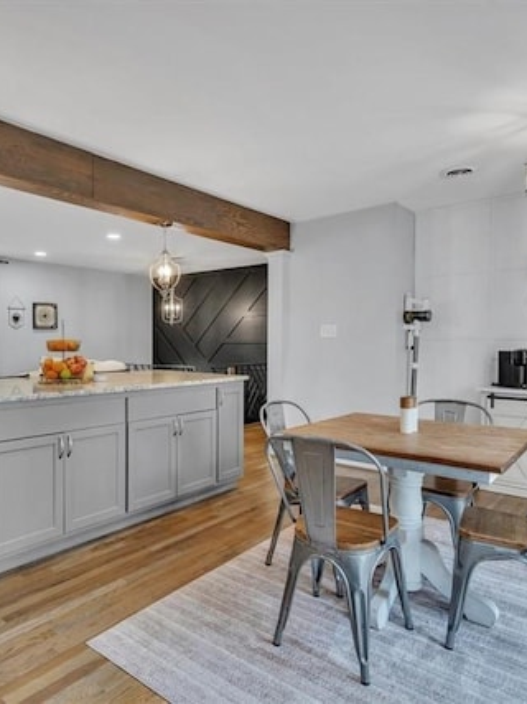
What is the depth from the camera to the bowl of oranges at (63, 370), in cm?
354.7
